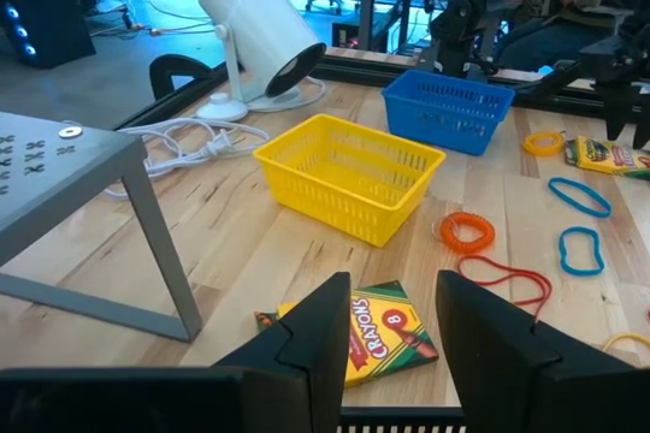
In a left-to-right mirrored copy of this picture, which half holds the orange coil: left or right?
left
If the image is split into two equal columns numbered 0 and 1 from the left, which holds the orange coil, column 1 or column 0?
column 1
